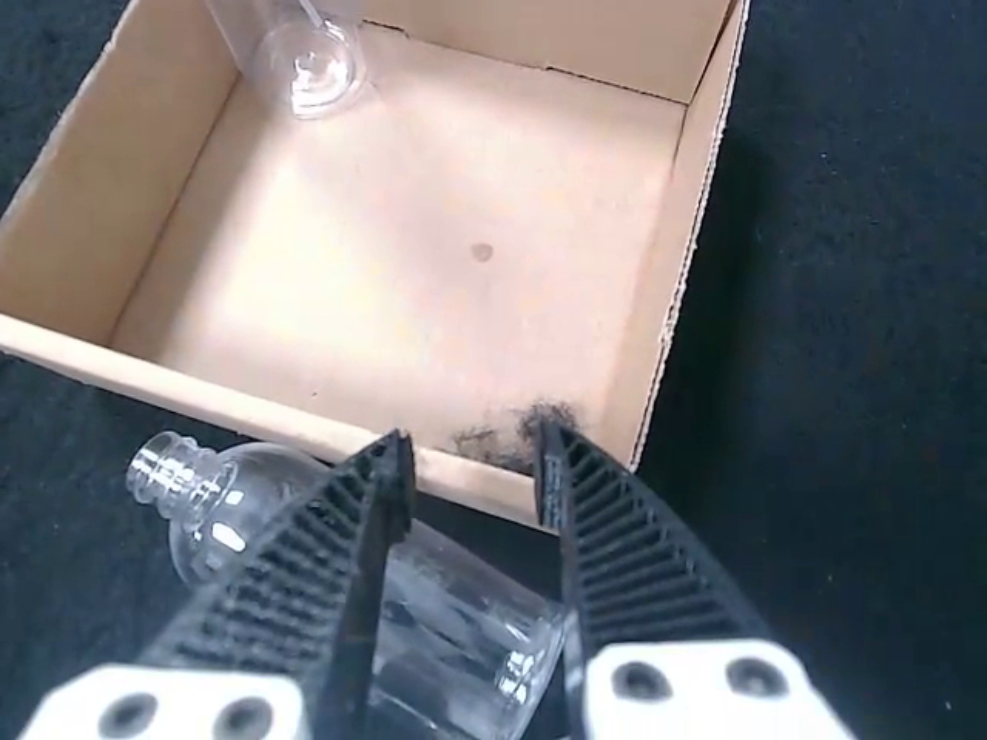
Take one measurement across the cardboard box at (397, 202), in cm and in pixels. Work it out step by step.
Physical span ≈ 16.0 cm
Endpoints: (62, 120), (685, 273)
Span in pixels = sqrt((685 - 62)^2 + (273 - 120)^2) = 642 px
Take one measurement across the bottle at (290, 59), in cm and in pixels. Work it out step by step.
Physical span ≈ 4.2 cm
Endpoints: (235, 59), (363, 59)
Span in pixels = 363 - 235 = 128 px
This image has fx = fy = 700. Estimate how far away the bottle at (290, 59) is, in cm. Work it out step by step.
Distance from the camera = focal length * physical span / span in pixels = 700 * 4.2 / 128 = 23.0 cm
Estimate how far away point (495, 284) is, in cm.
21.6
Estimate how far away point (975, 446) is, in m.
0.20
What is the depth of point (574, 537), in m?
0.10
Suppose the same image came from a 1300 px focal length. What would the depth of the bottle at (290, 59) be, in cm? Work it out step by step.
Distance from the camera = focal length * physical span / span in pixels = 1300 * 4.2 / 128 = 42.7 cm
